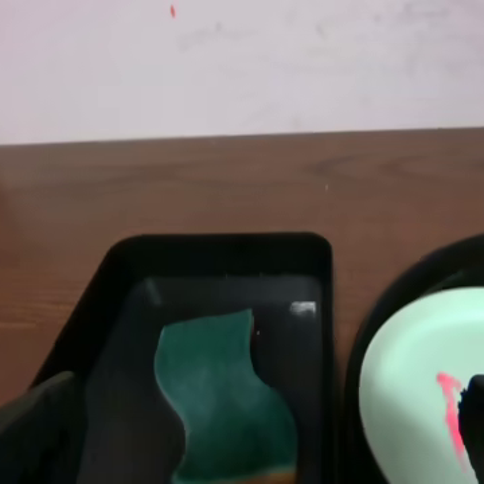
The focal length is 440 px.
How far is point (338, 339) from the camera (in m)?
0.325
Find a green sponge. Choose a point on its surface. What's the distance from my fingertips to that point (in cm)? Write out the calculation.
Where the fingertips would meet: pixel (268, 397), depth ≈ 9.5 cm
Green sponge: pixel (223, 395), depth ≈ 26.2 cm
Forward = object depth − fingertip depth = 26.2 − 9.5 = 16.7 cm
Right of the fingertips ≈ -2.9 cm
Down from the fingertips ≈ 5.8 cm
Distance = √(forward² + right² + down²) = √(16.7² + (-2.9)² + 5.8²) = 17.9 cm
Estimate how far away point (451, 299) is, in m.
0.317
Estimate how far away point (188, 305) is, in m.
0.365
